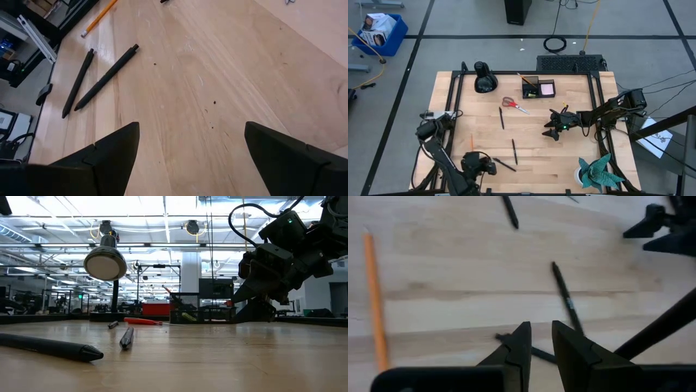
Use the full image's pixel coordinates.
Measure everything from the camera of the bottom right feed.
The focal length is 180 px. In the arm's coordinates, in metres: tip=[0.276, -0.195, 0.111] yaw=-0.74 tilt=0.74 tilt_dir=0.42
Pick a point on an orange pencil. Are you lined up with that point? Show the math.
Orange pencil: at (375, 299)
Going straight down, the gripper lands at: (498, 340)
Gap right in the picture ≈ -0.137 m
Gap up in the picture ≈ 0.039 m
Picture right, in the arm's axes = (cos(yaw), sin(yaw)) = (cos(-0.74), sin(-0.74)) = (0.738, -0.674)
Picture up, in the arm's axes = (-sin(yaw), cos(yaw)) = (0.674, 0.738)
Move = gap right × picture right + gap up × picture up = -0.137 × (0.738, -0.674) + 0.039 × (0.674, 0.738) = (-0.075, 0.121) m
New position = tip + move = (0.276, -0.195) + (-0.075, 0.121) = (0.201, -0.074) m
Distance to move = √((-0.075)² + 0.121²) = 0.142 m
Lined up (within 0.02 m)? 0.142 ≥ 0.02, so no
